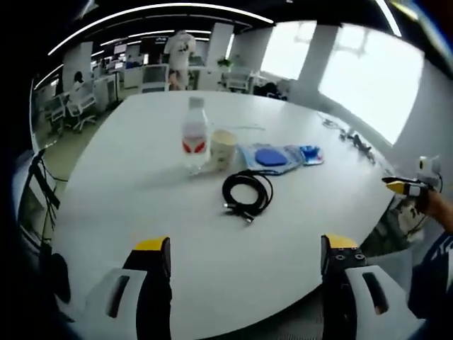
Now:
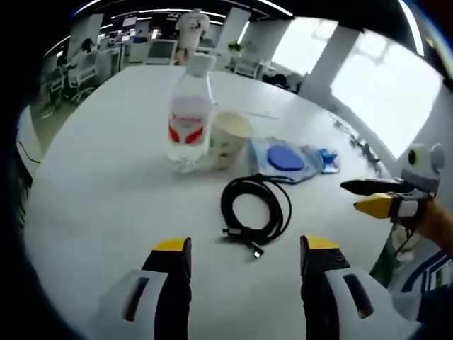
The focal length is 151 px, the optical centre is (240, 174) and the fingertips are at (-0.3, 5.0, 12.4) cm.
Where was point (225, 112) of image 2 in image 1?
[219, 130]
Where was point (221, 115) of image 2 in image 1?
[216, 133]
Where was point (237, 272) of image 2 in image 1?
[235, 234]
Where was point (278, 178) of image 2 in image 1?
[264, 171]
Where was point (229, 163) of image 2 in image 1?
[226, 165]
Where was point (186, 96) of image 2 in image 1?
[192, 123]
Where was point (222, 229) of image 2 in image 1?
[224, 206]
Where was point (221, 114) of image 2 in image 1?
[216, 132]
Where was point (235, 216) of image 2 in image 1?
[233, 197]
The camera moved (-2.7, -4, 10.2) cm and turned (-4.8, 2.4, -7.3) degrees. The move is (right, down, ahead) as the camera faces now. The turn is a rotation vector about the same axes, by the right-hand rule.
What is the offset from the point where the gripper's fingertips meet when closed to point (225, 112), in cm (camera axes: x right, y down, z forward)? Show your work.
Match in image 1: (219, 130)
Lens distortion: small
With the camera's turn undone = (219, 130) rotated by (4.8, -2.4, 7.3) degrees = (219, 113)
Parallax in x = 219 - 225 = -6 px, too small to triangulate
Depth ≈ 24.4 cm
Right of the camera ≈ -2.7 cm
Down from the camera ≈ -10.6 cm
From the fingertips = (right, down, depth) - fingertips = (-2.7, -10.6, 24.4) - (-0.3, 5.0, 12.4) = (-2.4, -15.6, 12.0) cm
Between the fingers? no
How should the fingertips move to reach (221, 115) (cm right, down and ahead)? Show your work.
Match in image 1: (216, 133)
Lens distortion: small
With the camera's turn undone = (216, 133) rotated by (4.8, -2.4, 7.3) degrees = (215, 115)
Parallax in x = 215 - 221 = -6 px, too small to triangulate
Depth ≈ 23.7 cm
Right of the camera ≈ -3.3 cm
Down from the camera ≈ -9.8 cm
From the fingertips = (right, down, depth) - fingertips = (-3.3, -9.8, 23.7) - (-0.3, 5.0, 12.4) = (-3.0, -14.8, 11.3) cm
Between the fingers? no
